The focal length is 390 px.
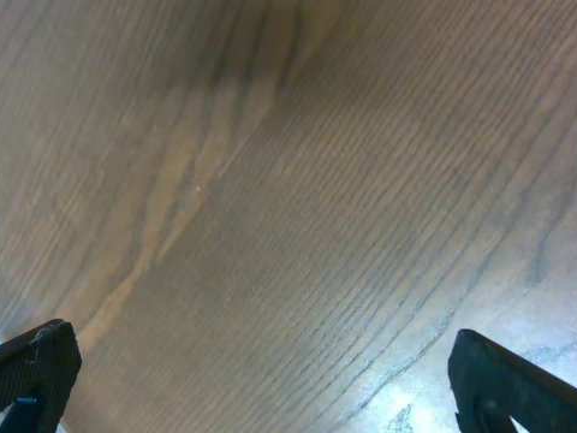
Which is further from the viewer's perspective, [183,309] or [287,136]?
[183,309]

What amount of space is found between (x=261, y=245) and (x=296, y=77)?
10.8cm

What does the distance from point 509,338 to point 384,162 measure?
119 mm

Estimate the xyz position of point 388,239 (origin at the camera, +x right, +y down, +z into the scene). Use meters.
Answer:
(0.059, 0.014, 0.235)

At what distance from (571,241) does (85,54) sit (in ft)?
1.084

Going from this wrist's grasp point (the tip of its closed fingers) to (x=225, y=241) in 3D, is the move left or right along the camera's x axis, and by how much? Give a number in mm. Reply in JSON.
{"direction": "left", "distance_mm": 35}

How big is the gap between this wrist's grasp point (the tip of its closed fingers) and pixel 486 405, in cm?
5.0

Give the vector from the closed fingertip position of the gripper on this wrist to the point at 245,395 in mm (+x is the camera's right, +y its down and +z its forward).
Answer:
(-22, 88, 172)

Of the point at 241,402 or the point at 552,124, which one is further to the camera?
the point at 241,402

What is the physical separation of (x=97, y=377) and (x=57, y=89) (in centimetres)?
22.6

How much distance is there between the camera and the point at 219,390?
0.271m

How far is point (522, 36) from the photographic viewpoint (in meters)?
0.211

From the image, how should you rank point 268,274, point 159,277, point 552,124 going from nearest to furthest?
point 552,124, point 268,274, point 159,277

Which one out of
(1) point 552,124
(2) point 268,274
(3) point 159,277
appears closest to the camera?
(1) point 552,124

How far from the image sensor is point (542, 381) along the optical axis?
70 mm

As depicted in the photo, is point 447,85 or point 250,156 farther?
point 250,156

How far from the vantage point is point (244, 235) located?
0.256m

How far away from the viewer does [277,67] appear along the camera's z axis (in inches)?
9.54

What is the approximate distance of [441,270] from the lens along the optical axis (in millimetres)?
230

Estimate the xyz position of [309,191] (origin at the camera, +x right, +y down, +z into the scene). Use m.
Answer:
(0.013, -0.015, 0.244)

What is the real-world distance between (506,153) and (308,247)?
0.397 ft

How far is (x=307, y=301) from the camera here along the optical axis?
9.85 inches

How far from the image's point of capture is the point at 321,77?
0.776 feet

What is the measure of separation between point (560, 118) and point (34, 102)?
13.81 inches

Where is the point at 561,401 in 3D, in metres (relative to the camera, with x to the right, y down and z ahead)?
(0.043, 0.029, 0.065)

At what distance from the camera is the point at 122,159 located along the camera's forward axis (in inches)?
10.80

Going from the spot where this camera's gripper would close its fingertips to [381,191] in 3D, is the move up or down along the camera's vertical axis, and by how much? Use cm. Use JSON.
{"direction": "up", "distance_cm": 4.9}
